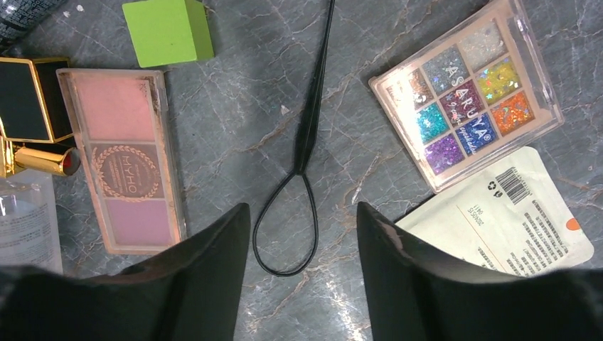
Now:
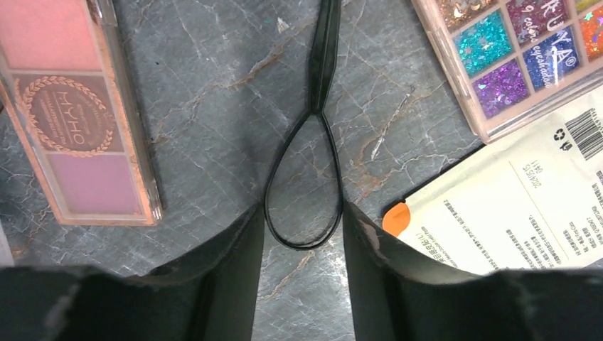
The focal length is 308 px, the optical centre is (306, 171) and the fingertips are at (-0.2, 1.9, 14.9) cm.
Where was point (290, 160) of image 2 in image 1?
[290, 204]
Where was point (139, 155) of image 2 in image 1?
[175, 201]
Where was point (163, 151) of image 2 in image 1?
[192, 197]
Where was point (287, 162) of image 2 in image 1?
[288, 205]
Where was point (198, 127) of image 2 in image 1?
[220, 179]
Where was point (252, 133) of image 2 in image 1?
[261, 184]
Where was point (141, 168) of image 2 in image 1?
[176, 210]
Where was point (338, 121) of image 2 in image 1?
[326, 175]
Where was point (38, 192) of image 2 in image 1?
[91, 228]
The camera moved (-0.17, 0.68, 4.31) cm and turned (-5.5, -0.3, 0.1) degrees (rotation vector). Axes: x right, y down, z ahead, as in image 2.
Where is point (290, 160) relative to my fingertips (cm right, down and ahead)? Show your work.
In image 1: (290, 204)
Lens distortion: small
With the camera's turn undone = (290, 204) rotated by (5.5, 0.3, -0.1) degrees = (292, 174)
Disparity in y = 174 - 160 = 14 px
Pixels from centre = 174 - 171 = 3 px
Depth = (focal length · move down - pixels from centre · move ahead) / disparity = (308 · 0.68 - 3 · 4.31) / 14 = (209.44 - 12.93) / 14 = 196.51 / 14 = 14.0 cm
Right of the camera = (x - centre x) · depth / focal length = (290 - 306) · 14.0 / 308 = -0.7 cm
Down from the camera = (y - centre y) · depth / focal length = (160 - 171) · 14.0 / 308 = -0.5 cm
Offset = (right, down, depth) - fingertips = (-0.7, -0.5, 14.0) - (-0.2, 1.9, 14.9) = (-0.5, -2.4, -0.9) cm
Between the fingers? no
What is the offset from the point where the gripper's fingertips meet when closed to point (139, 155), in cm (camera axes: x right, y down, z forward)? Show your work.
In image 1: (175, 201)
Lens distortion: small
With the camera's turn undone = (175, 201) rotated by (5.5, 0.3, -0.1) degrees = (178, 172)
Disparity in x = 178 - 139 = 39 px
Pixels from centre = 178 - 306 = -128 px
Depth = (focal length · move right - pixels from centre · move ahead) / disparity = (308 · (-0.17) - (-128) · 4.31) / 39 = (-52.36 - (-551.68)) / 39 = 499.32 / 39 = 12.8 cm
Right of the camera = (x - centre x) · depth / focal length = (139 - 306) · 12.8 / 308 = -6.9 cm
Down from the camera = (y - centre y) · depth / focal length = (155 - 171) · 12.8 / 308 = -0.7 cm
Offset = (right, down, depth) - fingertips = (-6.9, -0.7, 12.8) - (-0.2, 1.9, 14.9) = (-6.7, -2.6, -2.1) cm
Between the fingers? no
